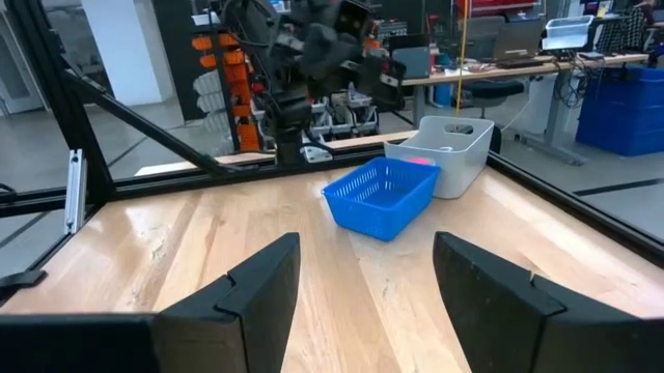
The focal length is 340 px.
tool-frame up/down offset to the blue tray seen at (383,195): Down by 14.9 cm.
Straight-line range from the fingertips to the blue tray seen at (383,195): 44.3 cm.
